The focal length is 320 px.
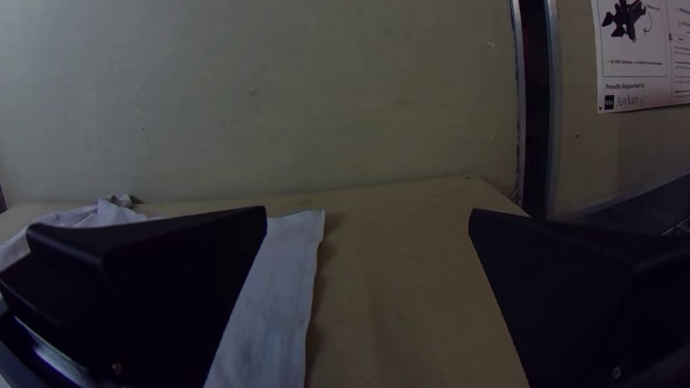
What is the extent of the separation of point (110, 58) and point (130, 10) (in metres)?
0.106

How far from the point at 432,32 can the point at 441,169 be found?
252mm

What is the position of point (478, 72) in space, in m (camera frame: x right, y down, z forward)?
(0.242, -0.215, 0.521)

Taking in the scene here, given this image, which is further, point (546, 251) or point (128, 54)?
point (128, 54)

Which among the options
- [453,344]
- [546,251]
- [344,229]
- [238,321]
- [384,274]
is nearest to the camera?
[546,251]

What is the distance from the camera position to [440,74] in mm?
522

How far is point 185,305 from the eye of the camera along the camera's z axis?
68 millimetres

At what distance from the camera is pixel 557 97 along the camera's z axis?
520 mm

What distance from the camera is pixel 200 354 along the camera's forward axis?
0.235 feet

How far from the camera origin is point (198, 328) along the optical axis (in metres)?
0.072

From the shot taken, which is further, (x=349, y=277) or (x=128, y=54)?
(x=128, y=54)

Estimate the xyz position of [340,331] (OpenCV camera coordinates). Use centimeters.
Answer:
(-0.5, 12.0, 26.2)

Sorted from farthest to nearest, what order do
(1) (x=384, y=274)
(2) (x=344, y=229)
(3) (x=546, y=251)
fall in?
1. (2) (x=344, y=229)
2. (1) (x=384, y=274)
3. (3) (x=546, y=251)

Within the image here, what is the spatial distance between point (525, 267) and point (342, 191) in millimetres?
499

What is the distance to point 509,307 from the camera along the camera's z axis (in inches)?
3.18

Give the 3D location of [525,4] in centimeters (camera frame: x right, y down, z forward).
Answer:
(34.5, -34.9, 46.4)

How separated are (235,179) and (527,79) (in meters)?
0.589

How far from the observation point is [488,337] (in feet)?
0.738

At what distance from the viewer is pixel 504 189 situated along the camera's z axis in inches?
23.67

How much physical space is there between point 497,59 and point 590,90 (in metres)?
0.246

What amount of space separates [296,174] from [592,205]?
2.256 ft

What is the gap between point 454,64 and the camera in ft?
1.692

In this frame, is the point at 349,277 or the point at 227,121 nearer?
the point at 349,277
